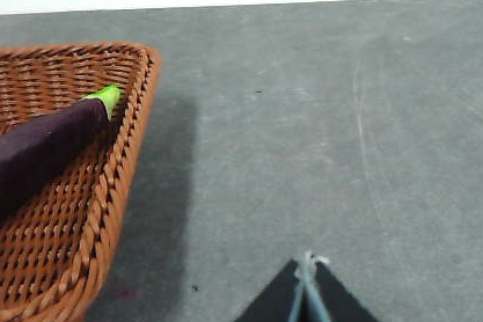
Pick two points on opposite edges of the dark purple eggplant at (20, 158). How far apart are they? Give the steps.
Real size ≈ 4.1 cm
Opposite edges: (7, 132), (38, 193)
Size in the image = √((38 - 7)² + (193 - 132)²) = 68 px
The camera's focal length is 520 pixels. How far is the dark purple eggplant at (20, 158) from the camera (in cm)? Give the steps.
Distance = focal length · real size / size in the image = 520 · 4.1 / 68 = 31.4 cm
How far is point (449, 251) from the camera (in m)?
0.311
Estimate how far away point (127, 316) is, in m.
0.266
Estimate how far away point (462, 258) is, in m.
0.306
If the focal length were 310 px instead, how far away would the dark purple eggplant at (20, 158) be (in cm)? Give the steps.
Distance = focal length · real size / size in the image = 310 · 4.1 / 68 = 18.7 cm
